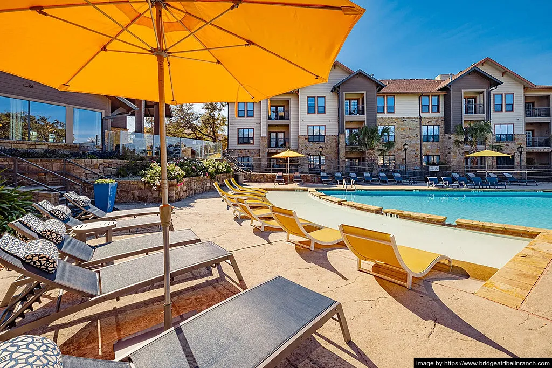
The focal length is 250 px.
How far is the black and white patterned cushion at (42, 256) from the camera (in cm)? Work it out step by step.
Endpoints: (25, 251), (58, 262)
Actual size ≈ 29.6 cm
Apparent size = √((58 - 25)² + (262 - 251)²) = 35 px
Distance from the camera = focal length × actual size / apparent size = 250 × 29.6 / 35 = 211.4 cm
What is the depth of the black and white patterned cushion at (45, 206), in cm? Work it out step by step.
Endpoints: (38, 201), (50, 210)
Actual size ≈ 26.1 cm
Apparent size = √((50 - 38)² + (210 - 201)²) = 15 px
Distance from the camera = focal length × actual size / apparent size = 250 × 26.1 / 15 = 435.0 cm
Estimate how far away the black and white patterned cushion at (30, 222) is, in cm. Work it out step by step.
Endpoints: (18, 219), (39, 231)
Actual size ≈ 30.4 cm
Apparent size = √((39 - 18)² + (231 - 219)²) = 24 px
Distance from the camera = focal length × actual size / apparent size = 250 × 30.4 / 24 = 316.7 cm
